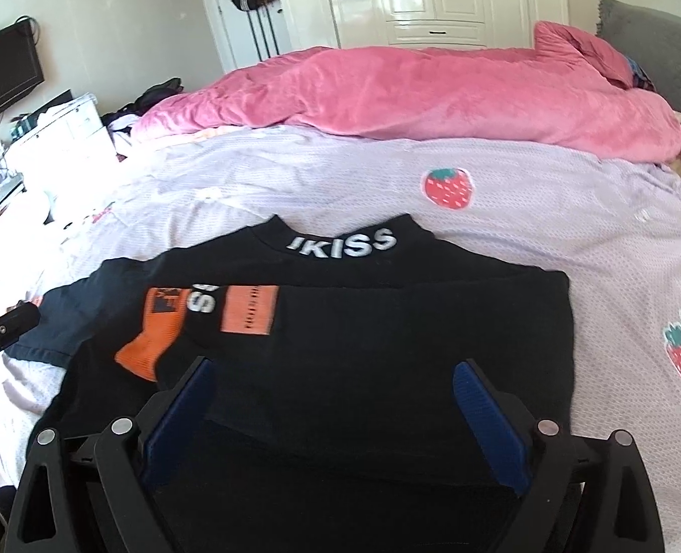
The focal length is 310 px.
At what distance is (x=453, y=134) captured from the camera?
1.261 feet

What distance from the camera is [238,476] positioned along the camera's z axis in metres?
0.146

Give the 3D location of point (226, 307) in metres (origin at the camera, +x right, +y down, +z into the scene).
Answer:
(-0.094, 0.025, 0.242)

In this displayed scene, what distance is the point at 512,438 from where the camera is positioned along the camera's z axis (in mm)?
64

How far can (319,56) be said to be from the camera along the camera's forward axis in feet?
1.593

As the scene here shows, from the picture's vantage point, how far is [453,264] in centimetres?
23.7

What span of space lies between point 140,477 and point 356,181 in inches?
13.88

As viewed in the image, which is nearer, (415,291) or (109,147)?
(415,291)

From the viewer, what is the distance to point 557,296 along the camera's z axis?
183mm

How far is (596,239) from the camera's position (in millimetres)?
231

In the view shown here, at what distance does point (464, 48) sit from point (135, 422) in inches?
108.97

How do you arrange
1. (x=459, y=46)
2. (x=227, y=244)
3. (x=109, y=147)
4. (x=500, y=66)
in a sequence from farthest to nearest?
(x=459, y=46)
(x=109, y=147)
(x=500, y=66)
(x=227, y=244)

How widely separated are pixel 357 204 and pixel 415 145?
153mm

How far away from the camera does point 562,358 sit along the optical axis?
157 mm

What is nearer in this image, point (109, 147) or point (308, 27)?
point (109, 147)

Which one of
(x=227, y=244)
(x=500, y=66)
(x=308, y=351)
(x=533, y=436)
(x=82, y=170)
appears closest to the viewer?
(x=533, y=436)

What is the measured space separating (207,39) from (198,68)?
42.4cm

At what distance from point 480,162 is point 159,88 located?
7.737 ft

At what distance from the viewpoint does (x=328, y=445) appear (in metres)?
0.152

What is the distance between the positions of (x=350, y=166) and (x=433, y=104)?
152mm

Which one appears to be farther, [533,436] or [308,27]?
[308,27]

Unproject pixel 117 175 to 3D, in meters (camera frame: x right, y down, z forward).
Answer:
(-0.604, -0.276, 0.644)

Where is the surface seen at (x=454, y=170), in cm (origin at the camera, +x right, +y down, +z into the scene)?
(13.4, -12.6, 33.2)
